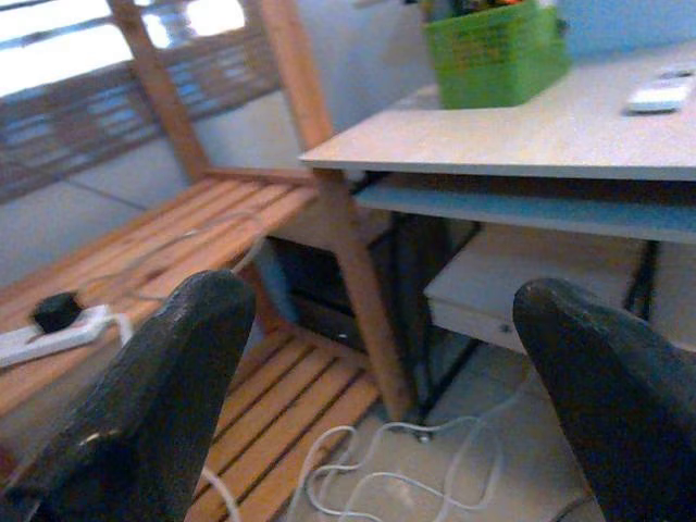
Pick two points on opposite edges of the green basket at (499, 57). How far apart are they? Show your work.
Real span ~ 17.7 cm
Edge pixels: (436, 72), (564, 43)
Span in the image = sqrt((564 - 436)**2 + (72 - 43)**2) = 131 px
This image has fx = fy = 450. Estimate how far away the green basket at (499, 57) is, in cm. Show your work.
Depth = focal length * real span / span in the image = 450 * 17.7 / 131 = 60.8 cm
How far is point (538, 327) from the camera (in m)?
0.094
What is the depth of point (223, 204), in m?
0.822
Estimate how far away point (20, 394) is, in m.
0.488
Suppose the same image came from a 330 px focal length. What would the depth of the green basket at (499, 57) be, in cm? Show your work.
Depth = focal length * real span / span in the image = 330 * 17.7 / 131 = 44.6 cm
